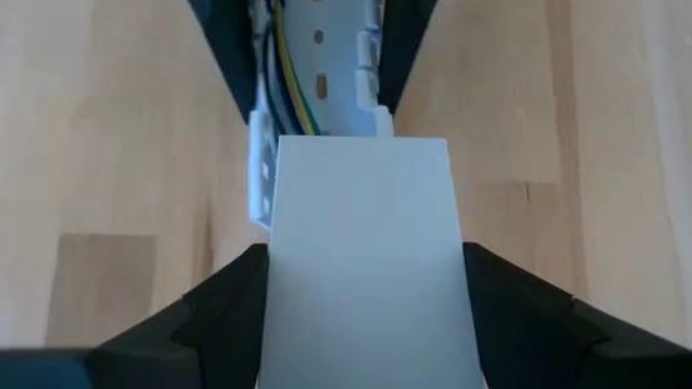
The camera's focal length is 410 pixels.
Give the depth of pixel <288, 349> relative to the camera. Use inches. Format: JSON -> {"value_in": 3.5}
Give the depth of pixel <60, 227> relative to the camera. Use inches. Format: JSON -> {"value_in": 6.8}
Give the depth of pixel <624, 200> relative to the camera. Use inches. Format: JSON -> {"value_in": 7.0}
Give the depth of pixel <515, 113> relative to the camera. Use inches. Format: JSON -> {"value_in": 7.3}
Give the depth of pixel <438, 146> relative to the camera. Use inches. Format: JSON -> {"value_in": 4.6}
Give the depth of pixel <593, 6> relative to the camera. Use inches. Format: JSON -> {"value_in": 7.7}
